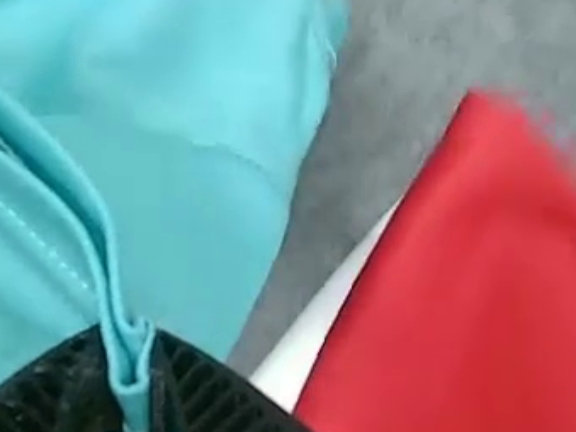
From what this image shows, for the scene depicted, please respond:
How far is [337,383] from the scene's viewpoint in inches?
9.64

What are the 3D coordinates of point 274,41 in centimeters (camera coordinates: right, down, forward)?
(-0.4, -5.4, 24.3)

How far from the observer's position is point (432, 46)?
28.7cm

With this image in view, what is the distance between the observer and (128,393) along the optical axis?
4.73 inches

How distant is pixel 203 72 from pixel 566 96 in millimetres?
147

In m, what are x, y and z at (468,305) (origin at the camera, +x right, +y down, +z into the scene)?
(0.057, 0.029, 0.256)

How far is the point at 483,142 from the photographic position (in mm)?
254

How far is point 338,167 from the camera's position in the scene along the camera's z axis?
0.915 feet

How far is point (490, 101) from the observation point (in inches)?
10.27

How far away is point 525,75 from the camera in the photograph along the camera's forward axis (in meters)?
0.301

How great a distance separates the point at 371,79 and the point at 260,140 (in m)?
0.063

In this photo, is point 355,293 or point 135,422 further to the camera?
point 355,293

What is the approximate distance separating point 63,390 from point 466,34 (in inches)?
8.77

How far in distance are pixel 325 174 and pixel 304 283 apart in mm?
39

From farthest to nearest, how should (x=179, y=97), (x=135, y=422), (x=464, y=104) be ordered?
(x=464, y=104) > (x=179, y=97) > (x=135, y=422)

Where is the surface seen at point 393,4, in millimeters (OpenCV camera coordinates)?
(36, -73, 280)

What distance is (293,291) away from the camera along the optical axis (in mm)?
277

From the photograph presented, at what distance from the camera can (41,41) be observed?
22.0 centimetres

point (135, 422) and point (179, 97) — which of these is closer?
point (135, 422)

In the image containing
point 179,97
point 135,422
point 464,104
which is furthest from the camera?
point 464,104

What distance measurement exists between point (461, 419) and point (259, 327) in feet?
0.238
